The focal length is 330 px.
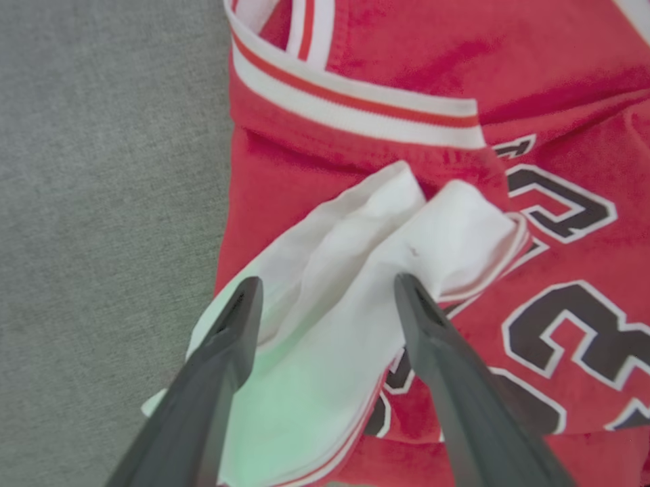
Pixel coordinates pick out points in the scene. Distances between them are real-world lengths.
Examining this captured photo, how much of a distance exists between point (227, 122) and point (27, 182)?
0.310 feet

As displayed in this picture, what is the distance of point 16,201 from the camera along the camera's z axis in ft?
0.487

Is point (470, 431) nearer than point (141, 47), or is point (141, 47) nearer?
point (470, 431)

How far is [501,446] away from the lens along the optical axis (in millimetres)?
56

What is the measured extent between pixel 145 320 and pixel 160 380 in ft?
0.093

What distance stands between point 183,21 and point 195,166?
0.065m

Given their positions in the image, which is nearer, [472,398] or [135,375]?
[472,398]

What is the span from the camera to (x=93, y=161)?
147 millimetres

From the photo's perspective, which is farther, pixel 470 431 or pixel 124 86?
pixel 124 86

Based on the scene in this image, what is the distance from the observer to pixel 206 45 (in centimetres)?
14.5

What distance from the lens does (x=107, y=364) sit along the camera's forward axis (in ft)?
0.501

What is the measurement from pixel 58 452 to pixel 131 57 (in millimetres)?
186

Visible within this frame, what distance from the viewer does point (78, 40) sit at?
14.6 centimetres

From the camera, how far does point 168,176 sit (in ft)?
0.482

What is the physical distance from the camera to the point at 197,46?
145 millimetres

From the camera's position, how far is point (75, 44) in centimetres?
14.6

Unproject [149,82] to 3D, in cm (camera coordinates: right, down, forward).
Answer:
(-7.7, -7.1, 14.6)

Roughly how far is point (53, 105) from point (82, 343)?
0.108m

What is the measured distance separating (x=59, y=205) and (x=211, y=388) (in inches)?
5.20

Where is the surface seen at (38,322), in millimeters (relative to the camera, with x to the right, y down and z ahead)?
(-130, 36, 152)

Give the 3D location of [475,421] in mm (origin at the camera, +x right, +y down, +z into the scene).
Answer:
(28, 33, 62)
